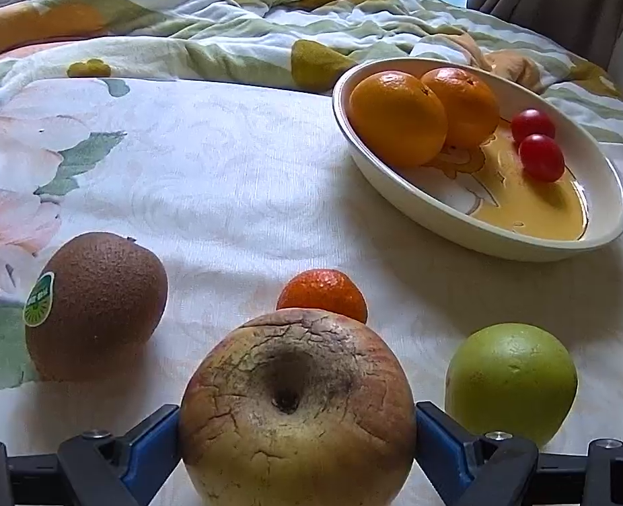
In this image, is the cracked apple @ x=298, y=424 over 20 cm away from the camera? No.
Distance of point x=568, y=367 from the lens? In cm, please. 15.9
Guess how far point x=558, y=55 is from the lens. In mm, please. 993
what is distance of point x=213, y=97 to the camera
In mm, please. 329
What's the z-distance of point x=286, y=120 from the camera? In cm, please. 31.9
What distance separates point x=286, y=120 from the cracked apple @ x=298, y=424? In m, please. 0.244
